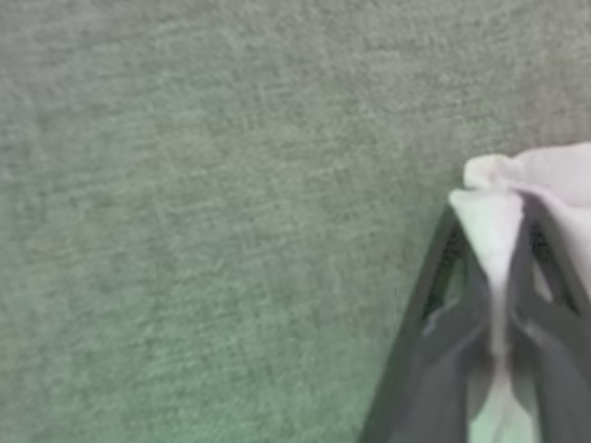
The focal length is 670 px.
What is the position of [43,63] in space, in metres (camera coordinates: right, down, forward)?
(-0.038, -0.025, 0.117)

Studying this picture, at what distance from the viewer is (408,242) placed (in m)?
0.112

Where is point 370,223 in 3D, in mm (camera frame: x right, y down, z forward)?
(12, 0, 113)

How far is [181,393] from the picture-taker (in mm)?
126

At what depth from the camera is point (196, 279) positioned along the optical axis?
0.397 ft

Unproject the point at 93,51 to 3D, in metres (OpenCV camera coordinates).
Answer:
(-0.030, -0.027, 0.115)

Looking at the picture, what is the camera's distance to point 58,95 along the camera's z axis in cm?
11.7

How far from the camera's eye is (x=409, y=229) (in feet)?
0.366

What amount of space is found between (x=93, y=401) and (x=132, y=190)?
0.035 meters

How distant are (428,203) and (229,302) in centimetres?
3.6

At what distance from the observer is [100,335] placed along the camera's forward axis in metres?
0.125

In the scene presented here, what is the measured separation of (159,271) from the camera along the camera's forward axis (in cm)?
12.1

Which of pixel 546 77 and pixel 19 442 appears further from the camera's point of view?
pixel 19 442

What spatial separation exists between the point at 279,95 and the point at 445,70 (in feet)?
0.087

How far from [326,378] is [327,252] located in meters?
0.021

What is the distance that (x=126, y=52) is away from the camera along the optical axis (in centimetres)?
11.4

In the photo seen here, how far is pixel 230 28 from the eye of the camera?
11.0 cm

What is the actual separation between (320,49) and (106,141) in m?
0.036
